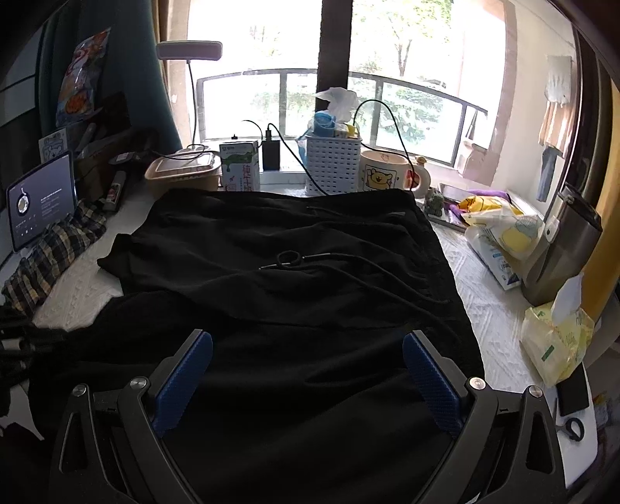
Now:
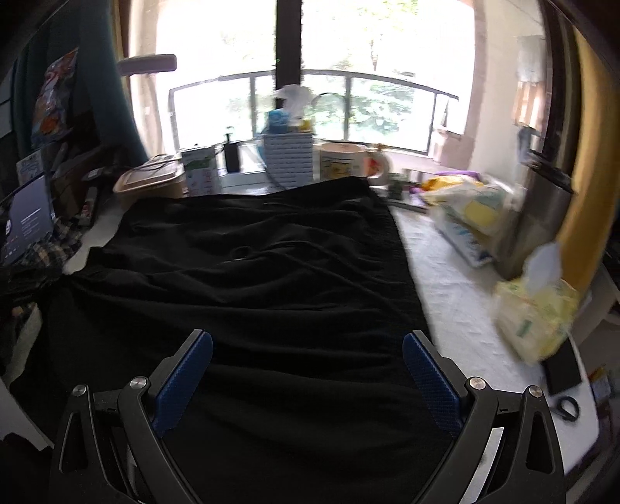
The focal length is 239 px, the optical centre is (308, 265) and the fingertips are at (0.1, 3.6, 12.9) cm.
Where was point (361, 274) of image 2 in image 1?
[411, 291]
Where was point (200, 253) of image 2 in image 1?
[242, 253]
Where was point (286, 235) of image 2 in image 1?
[336, 244]
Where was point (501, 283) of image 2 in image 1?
[529, 308]
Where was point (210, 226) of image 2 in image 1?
[251, 225]
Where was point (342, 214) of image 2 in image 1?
[389, 228]
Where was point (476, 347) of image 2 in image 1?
[504, 366]
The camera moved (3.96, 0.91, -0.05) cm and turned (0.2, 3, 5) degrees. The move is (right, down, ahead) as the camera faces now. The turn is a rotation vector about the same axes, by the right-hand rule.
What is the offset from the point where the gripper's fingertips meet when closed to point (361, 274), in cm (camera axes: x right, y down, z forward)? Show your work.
Same point in image 1: (411, 291)
Lens distortion: too large to triangulate
Estimated depth ≈ 21.8 cm
Right of the camera = (x − centre x) × depth ÷ focal length = (361 − 308) × 21.8 ÷ 239 = 4.8 cm
Down from the camera = (y − centre y) × depth ÷ focal length = (274 − 265) × 21.8 ÷ 239 = 0.8 cm
From the fingertips = (right, down, depth) − fingertips = (4.8, 0.8, 21.8) − (0.1, 3.6, 12.9) = (4.7, -2.8, 8.9) cm
Would the fingertips close on that exact spot? no
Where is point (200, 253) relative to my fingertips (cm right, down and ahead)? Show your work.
Same point in image 1: (242, 253)
Lens distortion: too large to triangulate
Estimated depth ≈ 28.1 cm
Right of the camera ≈ -13.7 cm
Down from the camera ≈ -1.5 cm
From the fingertips = (right, down, depth) − fingertips = (-13.7, -1.5, 28.1) − (0.1, 3.6, 12.9) = (-13.8, -5.1, 15.2) cm
Would the fingertips close on that exact spot? no
